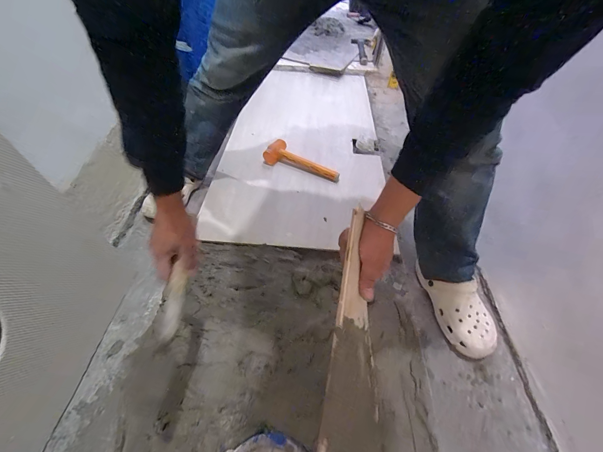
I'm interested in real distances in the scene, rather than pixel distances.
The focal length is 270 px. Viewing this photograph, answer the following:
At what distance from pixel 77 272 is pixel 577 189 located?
3.313 ft

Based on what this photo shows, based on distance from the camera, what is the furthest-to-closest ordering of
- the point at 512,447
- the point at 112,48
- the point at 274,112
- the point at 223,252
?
the point at 274,112 → the point at 223,252 → the point at 512,447 → the point at 112,48

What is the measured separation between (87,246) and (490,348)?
3.045 feet

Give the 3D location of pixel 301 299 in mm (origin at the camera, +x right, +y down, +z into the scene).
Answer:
(-1, 183, 670)

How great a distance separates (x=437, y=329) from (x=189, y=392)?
561mm

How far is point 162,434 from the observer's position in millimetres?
498

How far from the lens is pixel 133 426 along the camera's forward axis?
0.508 meters

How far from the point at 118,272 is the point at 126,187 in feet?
0.874

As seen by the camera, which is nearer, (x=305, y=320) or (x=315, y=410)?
(x=315, y=410)

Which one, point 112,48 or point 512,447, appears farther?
point 512,447

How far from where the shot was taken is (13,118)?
447mm

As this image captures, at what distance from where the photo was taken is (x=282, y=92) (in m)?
1.320

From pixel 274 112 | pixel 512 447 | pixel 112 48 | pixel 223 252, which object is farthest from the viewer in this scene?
pixel 274 112

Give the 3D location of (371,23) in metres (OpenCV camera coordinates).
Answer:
(0.516, -1.487, 1.988)

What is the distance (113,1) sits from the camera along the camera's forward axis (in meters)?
0.275

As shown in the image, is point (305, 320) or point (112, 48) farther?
point (305, 320)

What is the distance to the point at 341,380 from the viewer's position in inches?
22.12

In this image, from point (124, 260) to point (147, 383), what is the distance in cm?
31.2

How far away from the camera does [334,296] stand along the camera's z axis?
2.200 feet

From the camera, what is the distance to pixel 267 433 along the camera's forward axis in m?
0.504

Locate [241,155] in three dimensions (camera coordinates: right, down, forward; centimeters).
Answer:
(-22.5, -26.6, 101.6)

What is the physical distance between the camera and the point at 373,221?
1.331 ft

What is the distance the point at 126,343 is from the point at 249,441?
13.32 inches
